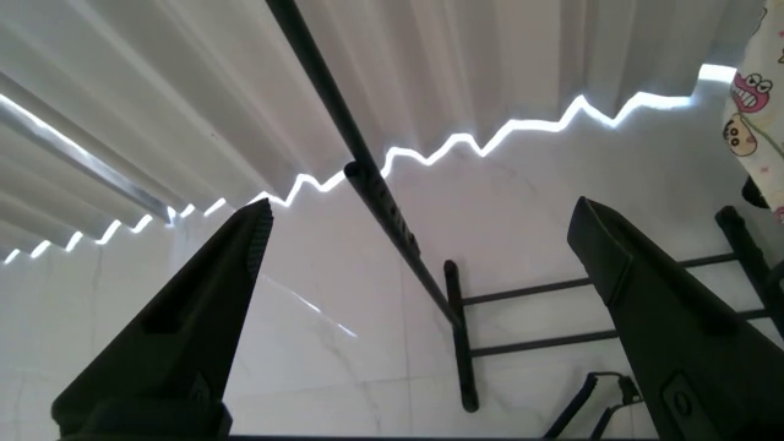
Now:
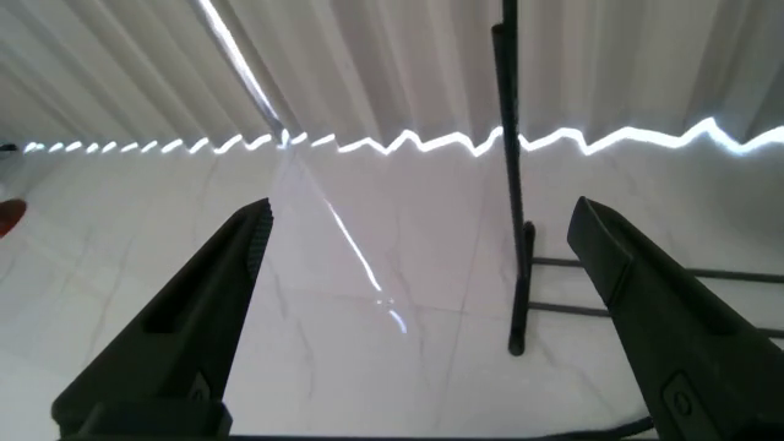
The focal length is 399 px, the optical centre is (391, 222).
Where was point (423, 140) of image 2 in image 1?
[320, 181]
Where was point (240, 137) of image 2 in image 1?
[119, 223]
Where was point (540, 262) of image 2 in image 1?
[470, 302]
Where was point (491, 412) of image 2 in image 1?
out of view
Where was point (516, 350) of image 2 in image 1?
[470, 407]
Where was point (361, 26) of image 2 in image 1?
[213, 91]
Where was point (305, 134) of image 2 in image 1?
[191, 205]
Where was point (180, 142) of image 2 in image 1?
[48, 244]
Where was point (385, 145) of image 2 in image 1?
[282, 196]
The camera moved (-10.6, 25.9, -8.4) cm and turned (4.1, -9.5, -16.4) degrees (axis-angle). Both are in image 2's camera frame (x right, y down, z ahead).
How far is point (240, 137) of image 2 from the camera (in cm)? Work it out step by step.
Match in image 1: (119, 223)
Lens distortion: small
Corrected for the turn = (119, 223) rotated by (-4.1, 9.5, 16.4) degrees = (212, 189)
Disparity in y = 189 - 137 = 52 px
Pixels from centre = 189 - 222 = -33 px
Depth = (focal length * move down - pixels from centre * move ahead) / disparity = (399 * 25.9 - (-33) * (-8.4)) / 52 = (10334.1 - 277.2) / 52 = 10056.9 / 52 = 193.4 cm
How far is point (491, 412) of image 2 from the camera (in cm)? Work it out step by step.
Match in image 1: out of view, so can't triangulate
Depth by eye ≈ 92.9 cm
